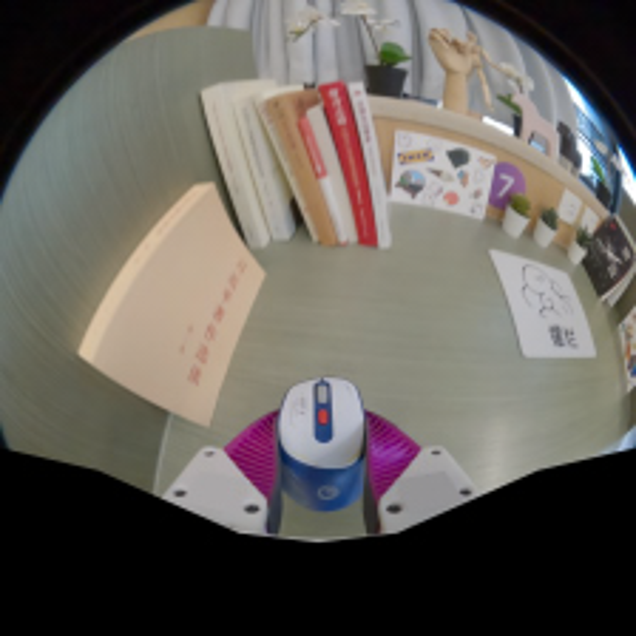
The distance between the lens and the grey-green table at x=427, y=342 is 263 mm.
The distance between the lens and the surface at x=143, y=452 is 174 mm.
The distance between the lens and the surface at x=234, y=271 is 276 mm.
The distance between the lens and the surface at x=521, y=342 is 247 mm.
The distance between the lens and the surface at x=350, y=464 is 104 mm.
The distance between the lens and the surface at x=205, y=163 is 233 mm.
